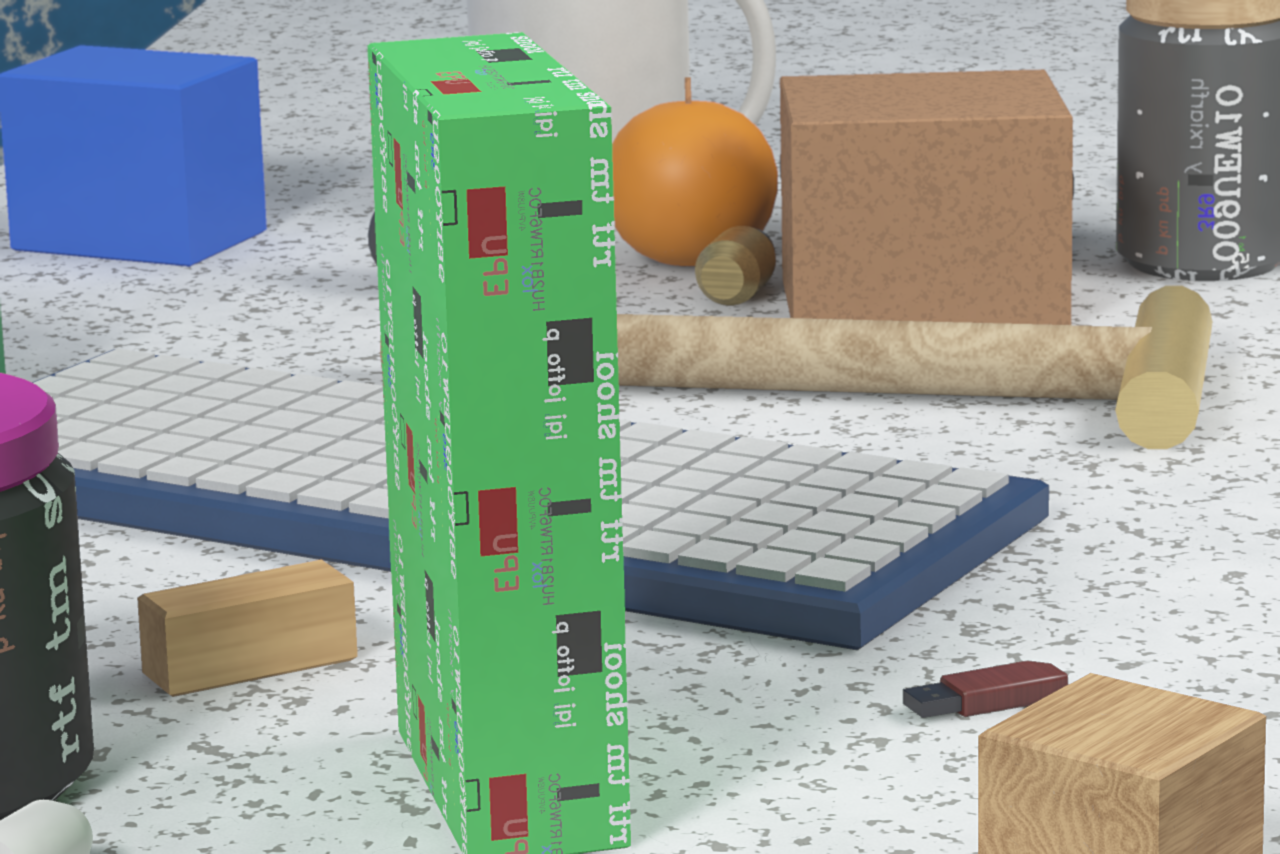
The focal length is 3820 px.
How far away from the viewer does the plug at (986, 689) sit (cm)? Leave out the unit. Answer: 102.0
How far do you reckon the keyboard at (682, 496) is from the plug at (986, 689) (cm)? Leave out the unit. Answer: 16.4
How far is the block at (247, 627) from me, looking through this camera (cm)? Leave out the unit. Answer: 105.4
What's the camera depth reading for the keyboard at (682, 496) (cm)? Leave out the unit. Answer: 115.5
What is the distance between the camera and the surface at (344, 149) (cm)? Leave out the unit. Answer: 170.4
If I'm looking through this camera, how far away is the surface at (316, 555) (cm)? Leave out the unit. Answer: 115.6
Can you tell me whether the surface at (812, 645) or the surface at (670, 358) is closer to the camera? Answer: surface at (812, 645)
